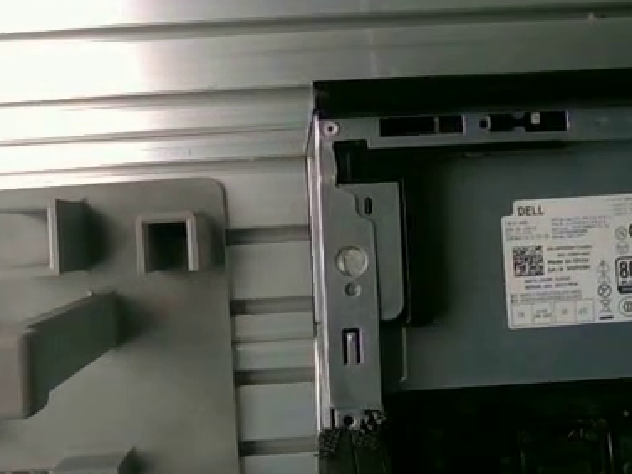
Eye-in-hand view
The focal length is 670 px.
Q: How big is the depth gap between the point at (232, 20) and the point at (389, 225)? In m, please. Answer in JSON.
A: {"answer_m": 0.164}
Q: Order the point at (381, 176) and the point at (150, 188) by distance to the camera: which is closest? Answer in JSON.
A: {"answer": "point at (381, 176)"}
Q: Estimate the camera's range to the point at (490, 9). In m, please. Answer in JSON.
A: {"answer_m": 0.375}
